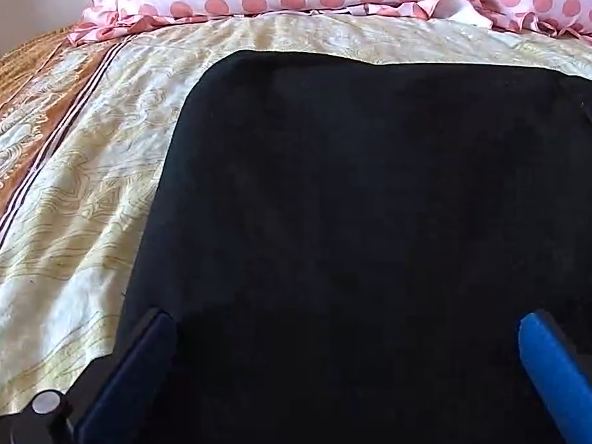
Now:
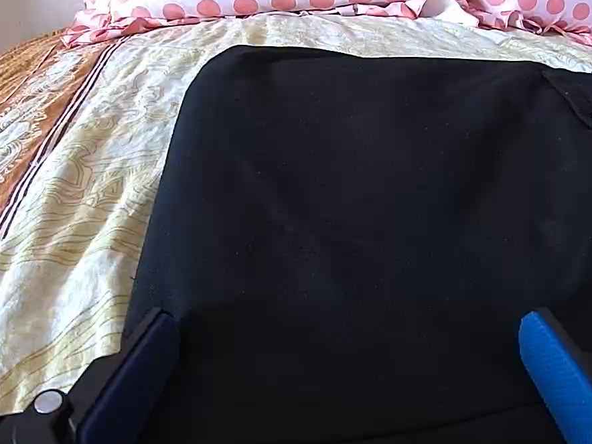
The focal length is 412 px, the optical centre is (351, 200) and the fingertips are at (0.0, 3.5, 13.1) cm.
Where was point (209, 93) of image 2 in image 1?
[211, 99]
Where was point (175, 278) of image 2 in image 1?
[169, 290]
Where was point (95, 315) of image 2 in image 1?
[84, 336]
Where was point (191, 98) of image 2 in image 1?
[192, 103]
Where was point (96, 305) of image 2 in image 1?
[86, 325]
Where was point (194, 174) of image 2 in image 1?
[193, 184]
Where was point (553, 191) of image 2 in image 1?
[559, 202]
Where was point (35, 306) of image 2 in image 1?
[27, 322]
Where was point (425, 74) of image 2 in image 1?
[436, 81]
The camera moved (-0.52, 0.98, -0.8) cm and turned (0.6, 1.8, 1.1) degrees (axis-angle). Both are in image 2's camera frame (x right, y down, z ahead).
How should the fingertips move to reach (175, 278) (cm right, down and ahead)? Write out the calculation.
In image 1: (169, 290)
Lens distortion: too large to triangulate
Depth by eye: about 12.1 cm
Right of the camera: about -5.6 cm
Down from the camera: about 2.5 cm
Offset = (right, down, depth) - fingertips = (-5.6, 2.5, 12.1) - (0.0, 3.5, 13.1) = (-5.6, -1.0, -1.0) cm
Between the fingers? no
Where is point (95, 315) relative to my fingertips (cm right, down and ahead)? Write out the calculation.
In image 1: (84, 336)
Lens distortion: too large to triangulate
Depth by eye: about 12.1 cm
Right of the camera: about -9.1 cm
Down from the camera: about 4.1 cm
Offset = (right, down, depth) - fingertips = (-9.1, 4.1, 12.1) - (0.0, 3.5, 13.1) = (-9.1, 0.6, -1.0) cm
Between the fingers? no
